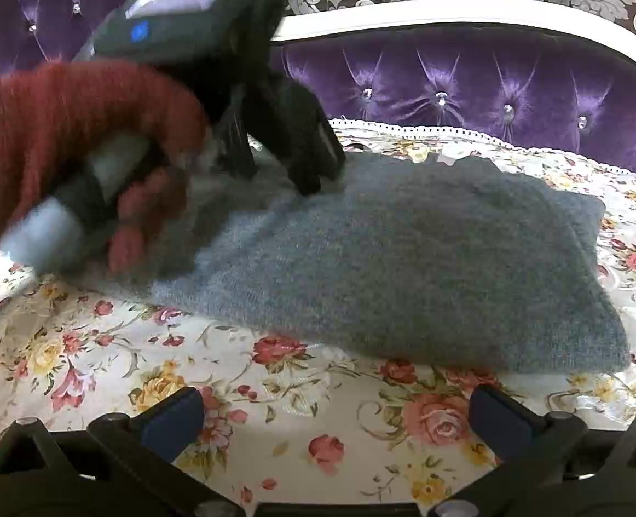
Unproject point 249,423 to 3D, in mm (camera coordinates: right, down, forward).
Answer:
(-24, 55, 129)

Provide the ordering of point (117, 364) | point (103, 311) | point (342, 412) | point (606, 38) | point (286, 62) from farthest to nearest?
point (286, 62)
point (606, 38)
point (103, 311)
point (117, 364)
point (342, 412)

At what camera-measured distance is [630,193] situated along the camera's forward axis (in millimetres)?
302

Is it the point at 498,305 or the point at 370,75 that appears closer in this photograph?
the point at 498,305

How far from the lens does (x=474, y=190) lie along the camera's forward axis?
25.1cm

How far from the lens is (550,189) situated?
10.84 inches

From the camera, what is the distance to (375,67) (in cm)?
46.9

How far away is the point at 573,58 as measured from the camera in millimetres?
373

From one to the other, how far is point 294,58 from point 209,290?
429 mm

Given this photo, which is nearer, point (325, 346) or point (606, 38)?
point (325, 346)

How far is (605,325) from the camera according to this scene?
0.130 metres

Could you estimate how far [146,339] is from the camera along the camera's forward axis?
0.552ft

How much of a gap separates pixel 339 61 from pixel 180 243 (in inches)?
14.49

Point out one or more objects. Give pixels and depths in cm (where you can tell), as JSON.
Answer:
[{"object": "floral bedspread", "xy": [77, 354], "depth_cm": 16.1}, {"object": "grey knit garment", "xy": [388, 262]}, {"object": "purple tufted headboard", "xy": [471, 81], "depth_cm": 42.8}]

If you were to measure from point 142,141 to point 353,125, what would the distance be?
37.5cm

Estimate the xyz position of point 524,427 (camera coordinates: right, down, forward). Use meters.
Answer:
(0.049, 0.040, 0.083)

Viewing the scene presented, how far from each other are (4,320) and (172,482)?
20.6 cm

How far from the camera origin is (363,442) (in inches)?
4.74
